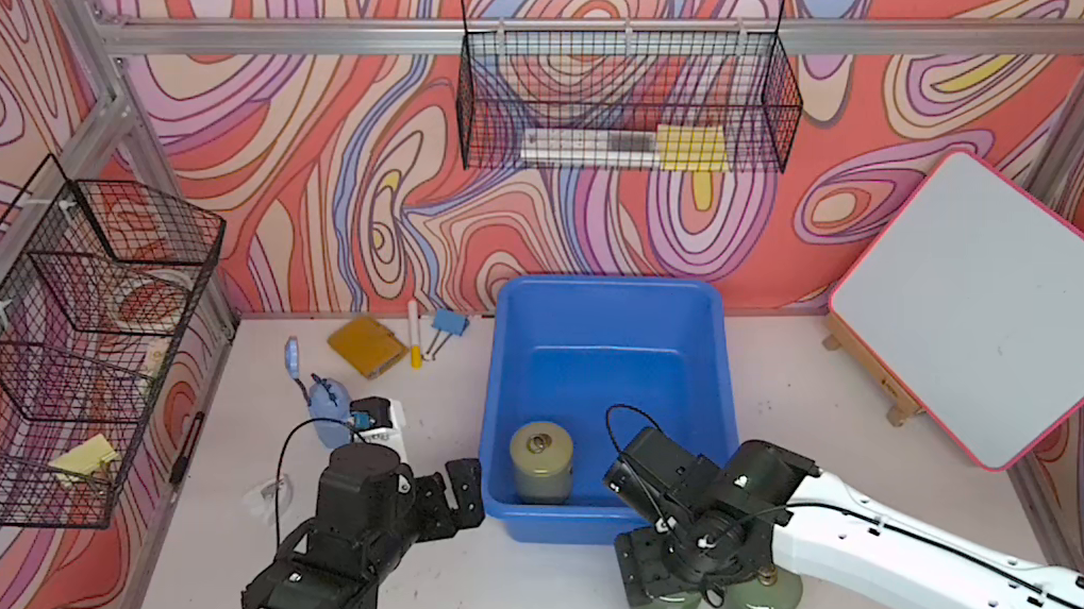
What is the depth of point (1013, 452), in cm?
96.1
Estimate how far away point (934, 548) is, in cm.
49.2
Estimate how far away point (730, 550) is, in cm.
55.1
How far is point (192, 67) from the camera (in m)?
0.952
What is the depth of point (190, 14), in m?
0.900
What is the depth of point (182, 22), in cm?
90.1
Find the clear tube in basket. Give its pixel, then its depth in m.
(630, 145), 0.826 m
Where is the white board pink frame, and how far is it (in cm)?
(1002, 332), 97.3 cm
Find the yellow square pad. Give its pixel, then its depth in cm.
(366, 342), 117.8 cm
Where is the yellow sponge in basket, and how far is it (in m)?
(92, 453), 0.728 m
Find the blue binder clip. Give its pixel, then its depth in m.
(451, 324), 1.207 m
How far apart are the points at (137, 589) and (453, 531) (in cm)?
51.6
